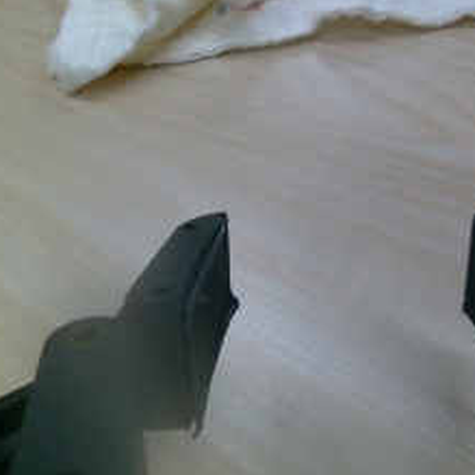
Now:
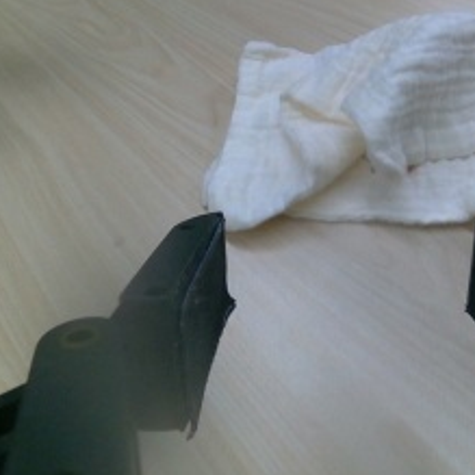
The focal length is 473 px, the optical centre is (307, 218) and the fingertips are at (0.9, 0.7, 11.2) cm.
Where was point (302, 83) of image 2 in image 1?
out of view
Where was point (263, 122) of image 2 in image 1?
out of view
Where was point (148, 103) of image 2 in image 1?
out of view
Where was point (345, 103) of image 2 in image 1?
out of view
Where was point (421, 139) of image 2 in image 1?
out of view
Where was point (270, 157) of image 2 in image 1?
[115, 22]
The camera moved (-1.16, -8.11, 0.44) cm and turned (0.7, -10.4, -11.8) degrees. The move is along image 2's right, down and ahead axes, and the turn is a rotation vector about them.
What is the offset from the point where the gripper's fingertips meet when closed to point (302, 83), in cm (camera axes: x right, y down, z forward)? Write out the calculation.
Same point in image 1: out of view, so can't triangulate
Depth: about 26.2 cm
Right of the camera = (x - centre x) * depth / focal length = (302 - 307) * 26.2 / 473 = -0.3 cm
Down from the camera = (y - centre y) * depth / focal length = (83 - 218) * 26.2 / 473 = -7.5 cm
From the fingertips = (right, down, depth) - fingertips = (-0.3, -7.5, 26.2) - (0.9, 0.7, 11.2) = (-1.2, -8.2, 15.0) cm
Would the fingertips close on that exact spot? no
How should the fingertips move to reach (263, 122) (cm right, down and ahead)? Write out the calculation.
Same point in image 1: out of view, so can't triangulate
Depth: about 27.2 cm
Right of the camera = (x - centre x) * depth / focal length = (263 - 307) * 27.2 / 473 = -2.5 cm
Down from the camera = (y - centre y) * depth / focal length = (122 - 218) * 27.2 / 473 = -5.5 cm
From the fingertips = (right, down, depth) - fingertips = (-2.5, -5.5, 27.2) - (0.9, 0.7, 11.2) = (-3.4, -6.2, 16.0) cm
Would the fingertips close on that exact spot? no
